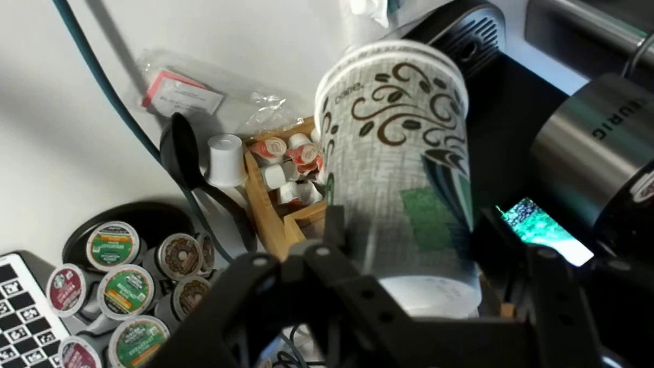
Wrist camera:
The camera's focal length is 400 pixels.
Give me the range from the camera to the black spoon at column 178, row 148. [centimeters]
38.3 cm
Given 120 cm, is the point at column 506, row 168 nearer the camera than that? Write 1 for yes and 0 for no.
1
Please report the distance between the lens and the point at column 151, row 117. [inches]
15.7 in
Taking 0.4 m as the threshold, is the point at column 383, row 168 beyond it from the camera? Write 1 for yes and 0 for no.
0
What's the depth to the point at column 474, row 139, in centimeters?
52.8 cm
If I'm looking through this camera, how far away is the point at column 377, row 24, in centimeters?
45.0 cm
